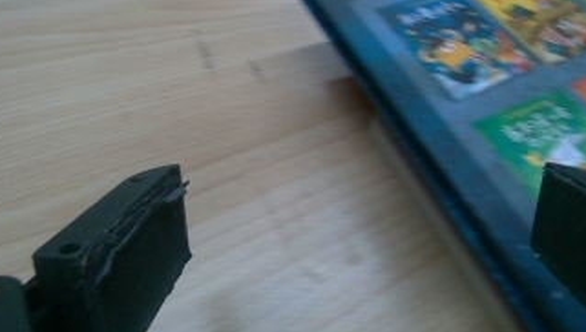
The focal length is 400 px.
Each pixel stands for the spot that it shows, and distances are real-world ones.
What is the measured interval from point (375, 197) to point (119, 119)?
11.4cm

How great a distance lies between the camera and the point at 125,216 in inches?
2.78

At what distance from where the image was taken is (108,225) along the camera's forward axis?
0.067 m

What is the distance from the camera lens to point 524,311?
4.06 inches

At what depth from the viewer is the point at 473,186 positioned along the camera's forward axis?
11.4 cm

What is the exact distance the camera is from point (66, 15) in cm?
20.9

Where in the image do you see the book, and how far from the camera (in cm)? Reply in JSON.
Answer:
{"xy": [559, 95], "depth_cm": 13.2}

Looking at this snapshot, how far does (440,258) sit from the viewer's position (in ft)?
0.482

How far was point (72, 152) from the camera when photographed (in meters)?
0.165

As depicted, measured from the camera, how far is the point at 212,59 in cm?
19.6

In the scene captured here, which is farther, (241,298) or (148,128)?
(148,128)

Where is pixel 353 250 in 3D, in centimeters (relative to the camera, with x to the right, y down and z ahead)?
(2.3, 3.2, 14.8)

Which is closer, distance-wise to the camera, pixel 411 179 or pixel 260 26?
pixel 411 179

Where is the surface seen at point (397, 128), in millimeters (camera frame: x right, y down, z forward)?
(35, -13, 133)

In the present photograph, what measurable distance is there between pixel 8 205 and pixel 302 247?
110mm

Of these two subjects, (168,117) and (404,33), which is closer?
(404,33)

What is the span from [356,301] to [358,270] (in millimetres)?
11
